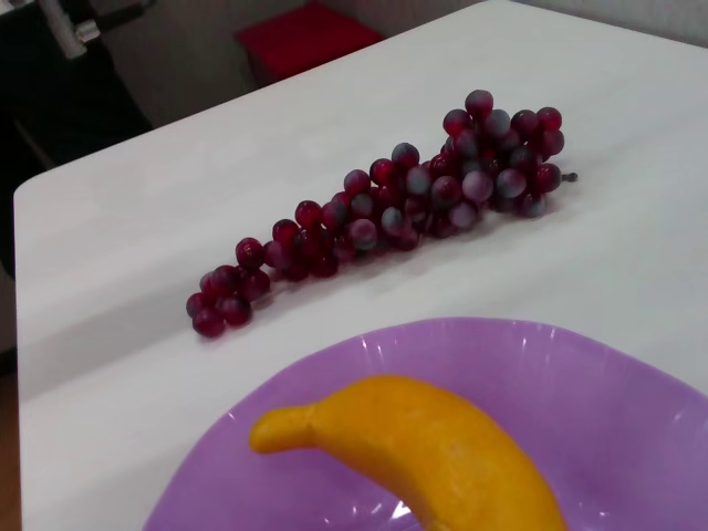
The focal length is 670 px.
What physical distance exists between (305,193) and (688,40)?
36.4cm

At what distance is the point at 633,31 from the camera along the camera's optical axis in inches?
25.15

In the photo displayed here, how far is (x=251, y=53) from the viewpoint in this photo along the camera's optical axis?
4.154 feet

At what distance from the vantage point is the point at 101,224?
23.07 inches

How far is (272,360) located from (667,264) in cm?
22.8

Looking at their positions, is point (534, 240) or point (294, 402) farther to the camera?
point (534, 240)

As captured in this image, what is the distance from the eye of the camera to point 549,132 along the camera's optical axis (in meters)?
0.438

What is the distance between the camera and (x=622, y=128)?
50.5 centimetres

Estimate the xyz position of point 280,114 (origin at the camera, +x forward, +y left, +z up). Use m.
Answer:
(0.692, 0.083, 0.157)

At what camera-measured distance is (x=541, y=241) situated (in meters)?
0.418

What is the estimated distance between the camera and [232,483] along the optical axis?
11.12 inches

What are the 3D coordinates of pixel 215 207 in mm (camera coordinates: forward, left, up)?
(559, 122, 50)

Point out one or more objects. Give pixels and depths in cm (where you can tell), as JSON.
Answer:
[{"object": "plate", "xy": [618, 387], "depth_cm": 27.7}, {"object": "banana", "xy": [443, 453]}]

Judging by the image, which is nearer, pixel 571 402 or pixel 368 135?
pixel 571 402

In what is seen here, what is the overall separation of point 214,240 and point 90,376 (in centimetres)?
14.3

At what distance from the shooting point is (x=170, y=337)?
0.429 metres

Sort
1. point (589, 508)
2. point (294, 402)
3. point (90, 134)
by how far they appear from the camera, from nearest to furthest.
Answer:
point (589, 508), point (294, 402), point (90, 134)

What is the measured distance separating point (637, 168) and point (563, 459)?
0.253m
